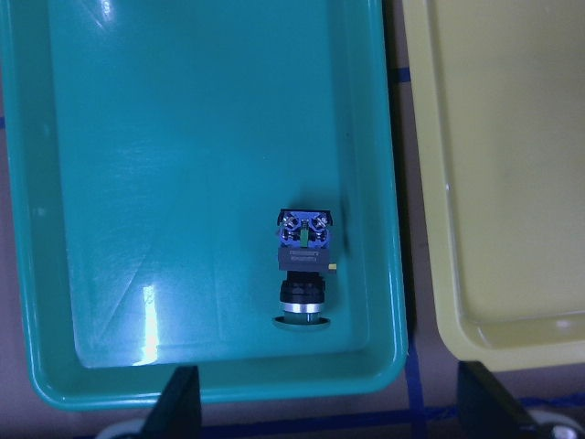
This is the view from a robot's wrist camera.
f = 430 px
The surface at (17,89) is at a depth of 11.0 in.
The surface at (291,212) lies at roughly 10.6 in from the camera.
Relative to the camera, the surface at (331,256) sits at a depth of 11.6 in.
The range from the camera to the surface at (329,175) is 11.6 in.
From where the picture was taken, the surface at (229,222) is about 11.7 in away.
